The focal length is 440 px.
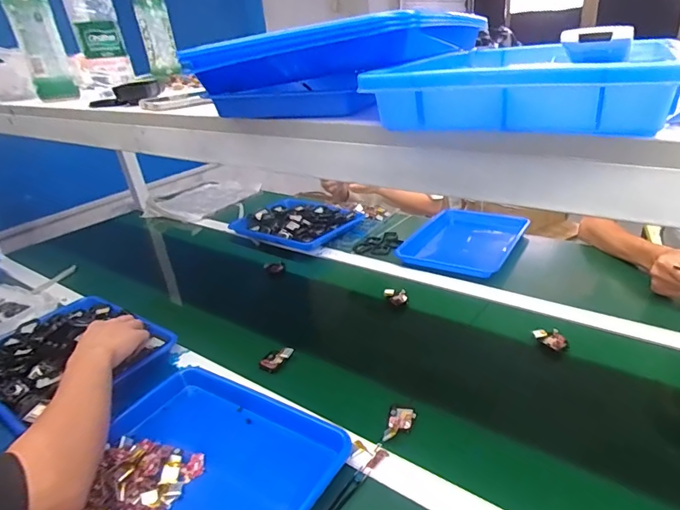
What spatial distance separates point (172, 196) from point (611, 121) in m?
1.551

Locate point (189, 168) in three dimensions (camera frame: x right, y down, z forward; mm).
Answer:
(-683, -400, 2128)

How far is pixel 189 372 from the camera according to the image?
0.725 metres

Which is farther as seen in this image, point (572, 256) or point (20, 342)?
point (572, 256)

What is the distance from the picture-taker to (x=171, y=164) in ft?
6.796

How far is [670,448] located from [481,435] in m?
0.723

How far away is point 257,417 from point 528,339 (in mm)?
452

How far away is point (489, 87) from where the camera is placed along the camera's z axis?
0.928 ft

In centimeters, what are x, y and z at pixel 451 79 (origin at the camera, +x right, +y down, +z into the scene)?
(7.6, -11.9, 29.1)

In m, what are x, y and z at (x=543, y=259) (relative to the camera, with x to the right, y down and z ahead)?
(0.483, 0.011, 0.994)

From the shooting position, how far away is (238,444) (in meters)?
0.610

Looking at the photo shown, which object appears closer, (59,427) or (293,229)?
(59,427)

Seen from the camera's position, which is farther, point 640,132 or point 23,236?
point 23,236

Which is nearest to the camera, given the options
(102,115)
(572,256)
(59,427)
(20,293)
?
(59,427)

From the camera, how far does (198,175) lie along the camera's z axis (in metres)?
2.233

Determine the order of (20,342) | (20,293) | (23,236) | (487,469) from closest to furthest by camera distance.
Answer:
(487,469)
(20,342)
(20,293)
(23,236)

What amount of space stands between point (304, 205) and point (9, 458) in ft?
3.090

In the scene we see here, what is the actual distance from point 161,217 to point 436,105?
4.370ft

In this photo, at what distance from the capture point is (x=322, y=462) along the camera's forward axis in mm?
538

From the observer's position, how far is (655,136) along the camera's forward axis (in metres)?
0.258

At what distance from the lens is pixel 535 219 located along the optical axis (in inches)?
94.20

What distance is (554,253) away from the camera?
0.989m

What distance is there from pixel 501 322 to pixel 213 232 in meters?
0.934
